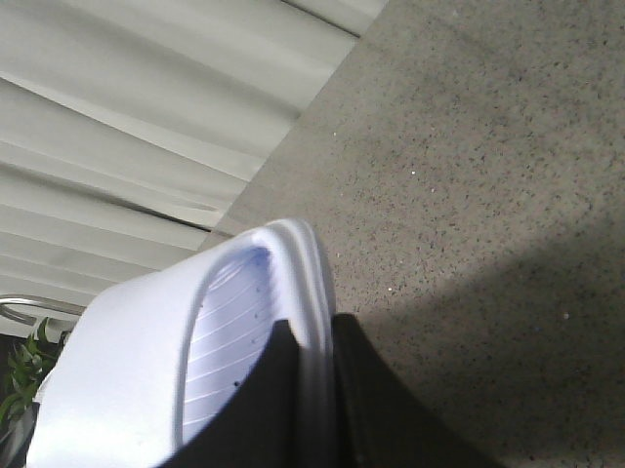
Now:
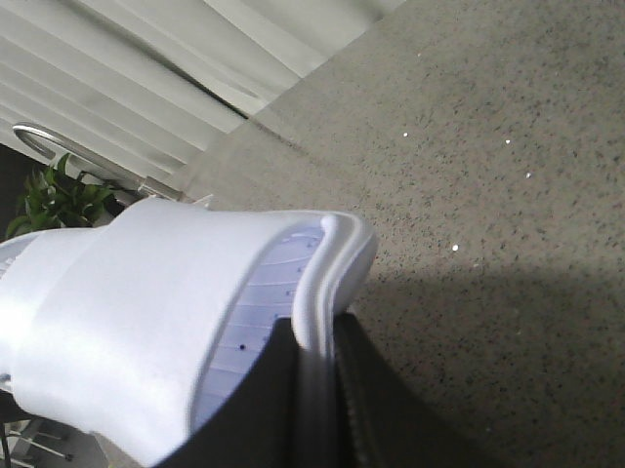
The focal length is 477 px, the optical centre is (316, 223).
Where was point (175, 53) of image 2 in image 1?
[133, 193]
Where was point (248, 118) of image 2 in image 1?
[211, 230]
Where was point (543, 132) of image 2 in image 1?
[433, 157]
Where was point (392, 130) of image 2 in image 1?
[331, 195]
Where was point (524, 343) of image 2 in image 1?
[465, 307]
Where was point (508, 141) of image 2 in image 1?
[413, 172]
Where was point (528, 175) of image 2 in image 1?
[433, 190]
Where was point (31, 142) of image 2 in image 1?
[11, 314]
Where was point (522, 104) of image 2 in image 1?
[415, 144]
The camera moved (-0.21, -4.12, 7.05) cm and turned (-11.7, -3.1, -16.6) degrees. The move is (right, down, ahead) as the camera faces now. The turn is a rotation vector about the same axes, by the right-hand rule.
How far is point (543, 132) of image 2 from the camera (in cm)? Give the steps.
Same point in image 1: (433, 157)
Lens distortion: small
With the camera's turn undone = (433, 157) rotated by (11.7, 3.1, 16.6) degrees = (496, 96)
Parallax in x = 496 - 543 = -47 px
Pixels from centre = 496 - 316 = 180 px
Depth = (focal length * move right - pixels from centre * move ahead) / parallax = (477 * (-0.21) - 180 * 7.05) / (-47) = (-100.17 - 1269) / (-47) = -1369.17 / (-47) = 29.1 cm
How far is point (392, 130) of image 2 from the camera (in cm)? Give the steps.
Same point in image 1: (331, 195)
Lens distortion: small
With the camera's turn undone = (331, 195) rotated by (11.7, 3.1, 16.6) degrees = (380, 105)
Parallax in y = 105 - 130 = -25 px
Pixels from centre = 105 - 223 = -118 px
Depth = (focal length * move down - pixels from centre * move ahead) / parallax = (477 * (-4.12) - (-118) * 7.05) / (-25) = (-1965.24 - (-831.9)) / (-25) = -1133.34 / (-25) = 45.3 cm
